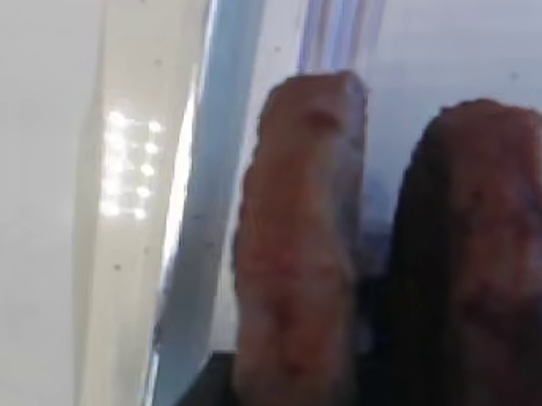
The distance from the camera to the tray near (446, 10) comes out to 6.9 in.
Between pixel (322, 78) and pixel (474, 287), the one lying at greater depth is pixel (322, 78).
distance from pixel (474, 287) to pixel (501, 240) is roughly 0.3 in
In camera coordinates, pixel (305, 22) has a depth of 7.0 in.
